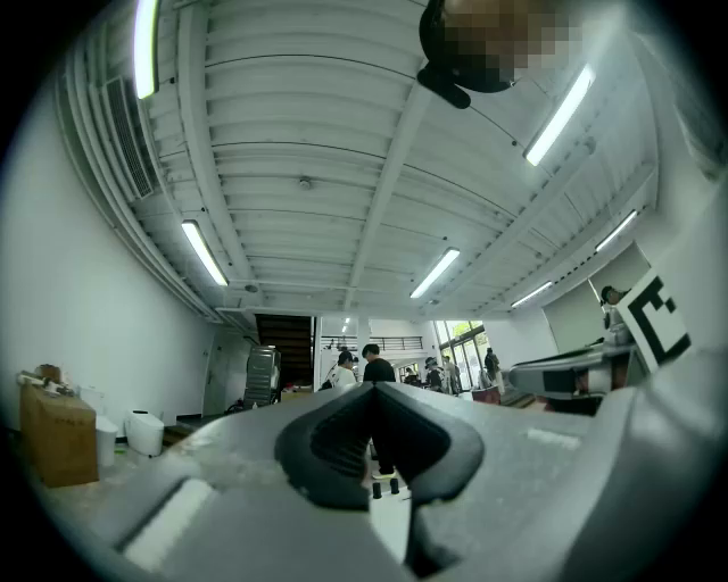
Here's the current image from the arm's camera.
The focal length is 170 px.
1. Is it the case that the point at (238, 215) is closer to the camera than the point at (377, 366)? Answer yes or no.
Yes.
2. the camera and the point at (433, 148) more than 2 m apart? Answer yes or no.
No.
3. Which lies at the greater depth: the point at (440, 227) or the point at (236, 360)?
The point at (236, 360).
4. Give me the range from the camera to the point at (340, 229). I need it in metres.
1.92 m.
